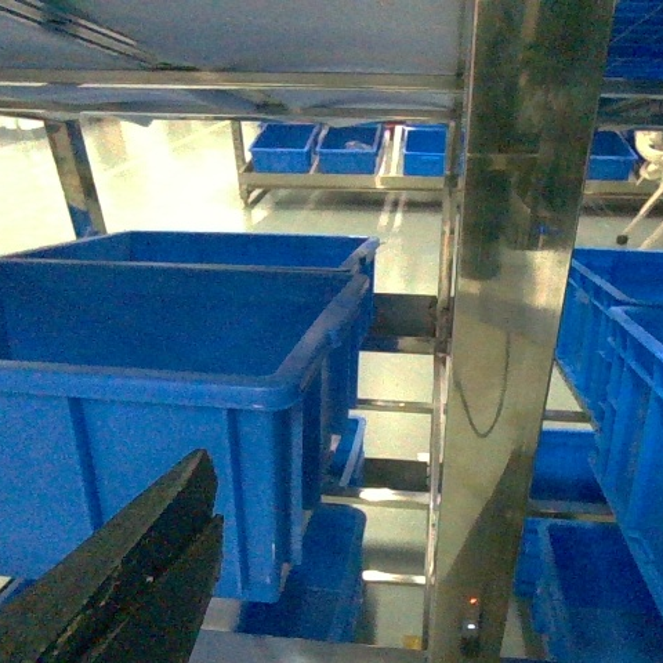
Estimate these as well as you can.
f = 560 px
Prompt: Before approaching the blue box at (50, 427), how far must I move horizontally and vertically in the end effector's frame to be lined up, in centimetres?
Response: left by 22.6 cm / down by 15.3 cm

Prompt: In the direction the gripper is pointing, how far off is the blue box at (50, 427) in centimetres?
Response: about 20.0 cm

